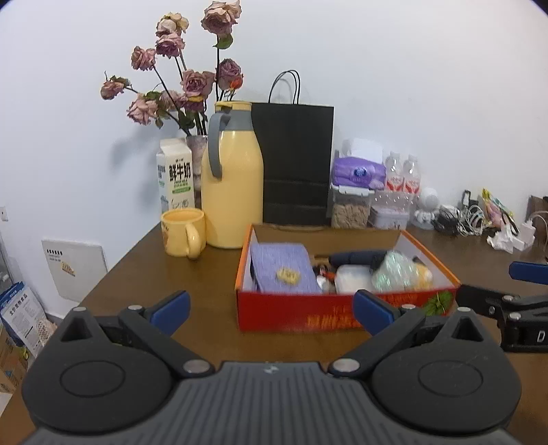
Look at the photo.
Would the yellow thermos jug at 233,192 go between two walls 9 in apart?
Yes

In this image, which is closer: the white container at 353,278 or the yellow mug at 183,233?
The white container

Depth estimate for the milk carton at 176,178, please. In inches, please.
23.0 in

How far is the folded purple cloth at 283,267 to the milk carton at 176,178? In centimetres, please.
36.1 cm

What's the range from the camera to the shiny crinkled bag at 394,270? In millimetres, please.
303 mm

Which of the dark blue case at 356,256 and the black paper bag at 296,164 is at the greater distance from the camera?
The black paper bag

